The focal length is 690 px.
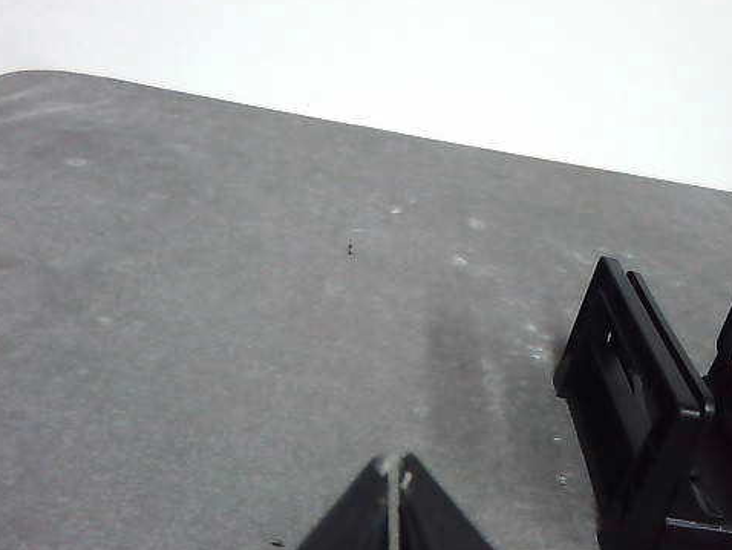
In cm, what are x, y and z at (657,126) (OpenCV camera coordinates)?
(29.2, -14.9, 69.7)

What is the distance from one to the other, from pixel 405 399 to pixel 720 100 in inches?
20.64

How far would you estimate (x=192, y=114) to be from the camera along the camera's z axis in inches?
26.30

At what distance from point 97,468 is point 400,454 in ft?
0.41

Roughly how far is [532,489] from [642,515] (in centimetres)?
5.2

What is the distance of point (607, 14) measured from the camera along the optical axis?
0.65 meters

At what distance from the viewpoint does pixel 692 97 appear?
680 mm

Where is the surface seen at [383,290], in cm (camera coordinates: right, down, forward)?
(1.1, 1.0, 43.2)

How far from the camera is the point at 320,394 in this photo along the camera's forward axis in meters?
0.33

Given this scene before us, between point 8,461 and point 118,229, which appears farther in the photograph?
point 118,229

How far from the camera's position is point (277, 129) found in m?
0.67

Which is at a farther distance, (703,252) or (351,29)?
(351,29)

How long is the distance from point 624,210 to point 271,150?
319mm

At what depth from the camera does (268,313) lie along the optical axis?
38.9 centimetres

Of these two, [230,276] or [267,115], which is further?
[267,115]

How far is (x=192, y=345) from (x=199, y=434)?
6.6 cm

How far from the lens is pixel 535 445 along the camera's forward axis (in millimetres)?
324

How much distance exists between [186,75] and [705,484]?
595mm

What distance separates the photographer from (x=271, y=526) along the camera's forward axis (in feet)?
0.85

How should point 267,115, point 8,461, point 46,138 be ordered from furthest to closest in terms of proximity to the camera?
point 267,115
point 46,138
point 8,461

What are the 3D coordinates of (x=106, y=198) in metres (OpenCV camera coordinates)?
(-0.175, -0.051, 0.484)

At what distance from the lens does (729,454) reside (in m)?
0.33

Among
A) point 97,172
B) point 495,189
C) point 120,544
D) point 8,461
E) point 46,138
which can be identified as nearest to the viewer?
point 120,544
